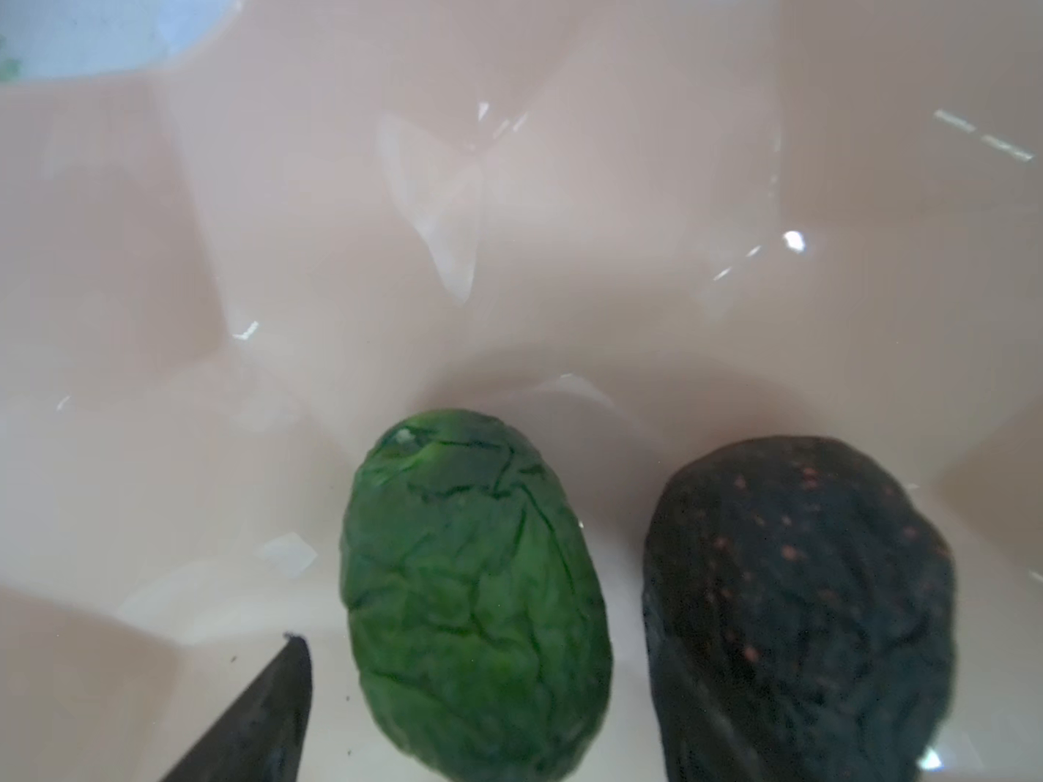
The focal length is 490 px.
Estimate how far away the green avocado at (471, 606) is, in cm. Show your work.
Real size ≈ 5.2 cm
Edge pixels: (349, 633), (598, 578)
Size in the image = √((598 − 349)² + (633 − 578)²) = 255 px
Depth = focal length × real size ÷ size in the image = 490 × 5.2 ÷ 255 = 10.0 cm
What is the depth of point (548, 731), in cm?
9.4
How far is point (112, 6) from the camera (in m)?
0.139
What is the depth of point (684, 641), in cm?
10.3
